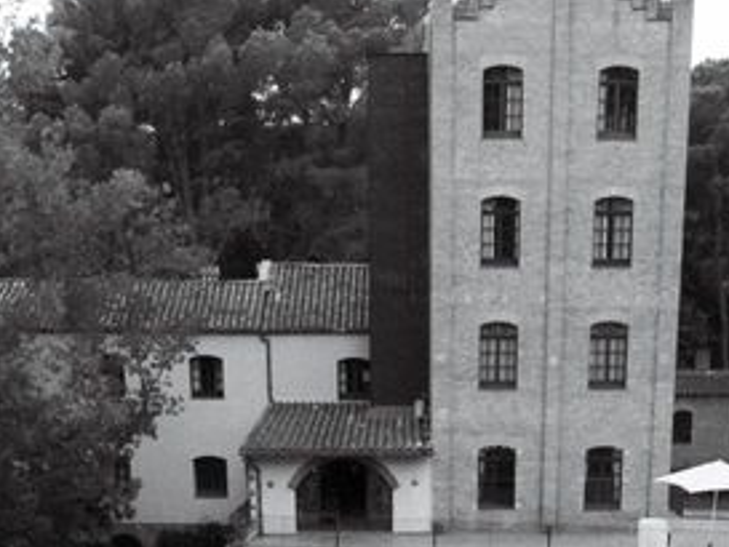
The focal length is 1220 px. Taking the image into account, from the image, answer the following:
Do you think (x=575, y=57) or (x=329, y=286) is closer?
(x=575, y=57)

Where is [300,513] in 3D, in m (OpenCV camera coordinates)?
(-1.85, 7.01, 35.93)

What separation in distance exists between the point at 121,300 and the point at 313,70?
20.0m

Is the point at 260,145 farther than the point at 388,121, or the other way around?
the point at 260,145

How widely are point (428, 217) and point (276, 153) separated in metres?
21.3

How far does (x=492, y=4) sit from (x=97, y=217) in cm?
1141

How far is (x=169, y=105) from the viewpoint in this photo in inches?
2008

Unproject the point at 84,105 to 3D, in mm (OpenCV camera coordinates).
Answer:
(-11548, -6967, 51487)

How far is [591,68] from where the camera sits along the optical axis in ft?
104

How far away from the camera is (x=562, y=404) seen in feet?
108

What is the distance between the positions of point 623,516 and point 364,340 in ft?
31.2

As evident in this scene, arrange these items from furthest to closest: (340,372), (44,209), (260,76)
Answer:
(260,76) > (340,372) > (44,209)

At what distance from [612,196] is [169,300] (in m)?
14.7

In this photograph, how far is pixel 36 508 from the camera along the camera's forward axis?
31384mm

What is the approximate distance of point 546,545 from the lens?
105 ft

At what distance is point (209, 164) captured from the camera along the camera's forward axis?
53.4m

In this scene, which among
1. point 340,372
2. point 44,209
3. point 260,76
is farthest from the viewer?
point 260,76

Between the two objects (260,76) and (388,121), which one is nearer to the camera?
(388,121)

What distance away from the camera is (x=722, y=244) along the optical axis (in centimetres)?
5124

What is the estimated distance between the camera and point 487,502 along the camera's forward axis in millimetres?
33659

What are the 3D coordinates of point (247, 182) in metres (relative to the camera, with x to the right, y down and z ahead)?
(-5.16, -4.03, 54.65)

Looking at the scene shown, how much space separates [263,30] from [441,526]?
2557cm

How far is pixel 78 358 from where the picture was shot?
29875mm
